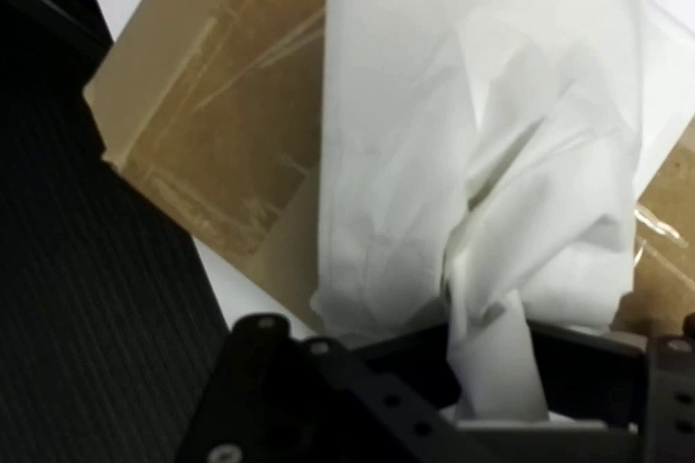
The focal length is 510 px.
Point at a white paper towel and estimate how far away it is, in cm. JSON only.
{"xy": [488, 103], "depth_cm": 12.6}
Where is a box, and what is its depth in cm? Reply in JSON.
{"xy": [202, 93], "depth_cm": 17.0}
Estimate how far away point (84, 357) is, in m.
1.075
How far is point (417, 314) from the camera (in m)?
0.133
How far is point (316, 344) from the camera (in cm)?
11.5
